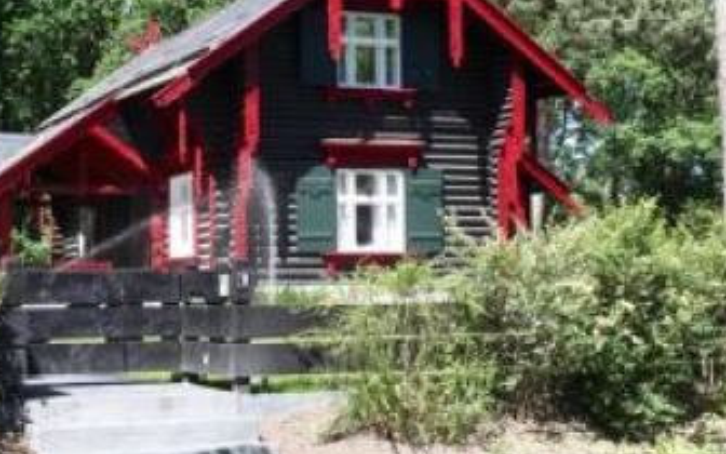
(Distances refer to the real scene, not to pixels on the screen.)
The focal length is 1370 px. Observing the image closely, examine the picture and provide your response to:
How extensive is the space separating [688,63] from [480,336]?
3220cm

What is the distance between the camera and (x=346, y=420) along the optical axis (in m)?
12.6

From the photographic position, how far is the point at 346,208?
926 inches

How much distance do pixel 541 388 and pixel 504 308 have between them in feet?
2.85

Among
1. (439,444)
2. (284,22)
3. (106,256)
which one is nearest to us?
(439,444)

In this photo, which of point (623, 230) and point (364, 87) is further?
point (364, 87)

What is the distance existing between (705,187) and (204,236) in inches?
1014

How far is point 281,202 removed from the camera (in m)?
23.0

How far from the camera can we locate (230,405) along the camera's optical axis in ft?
42.3

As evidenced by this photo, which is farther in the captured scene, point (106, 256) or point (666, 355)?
point (106, 256)

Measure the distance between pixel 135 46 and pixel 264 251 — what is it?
11.8 metres

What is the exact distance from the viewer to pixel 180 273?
13835mm

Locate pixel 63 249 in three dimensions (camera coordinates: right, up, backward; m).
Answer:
(-7.11, -0.54, -32.42)

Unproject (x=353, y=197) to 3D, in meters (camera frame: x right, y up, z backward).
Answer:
(-0.17, 0.50, -23.57)

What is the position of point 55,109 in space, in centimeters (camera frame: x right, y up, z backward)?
(-1029, 394, -4545)

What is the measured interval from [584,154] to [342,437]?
39.8m

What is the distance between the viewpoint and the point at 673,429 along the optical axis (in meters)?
13.5

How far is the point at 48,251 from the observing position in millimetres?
35881

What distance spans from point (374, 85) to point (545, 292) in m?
11.2

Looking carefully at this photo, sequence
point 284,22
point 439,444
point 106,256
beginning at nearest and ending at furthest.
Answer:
point 439,444 → point 284,22 → point 106,256

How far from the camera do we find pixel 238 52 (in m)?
22.4

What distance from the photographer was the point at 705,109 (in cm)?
4613
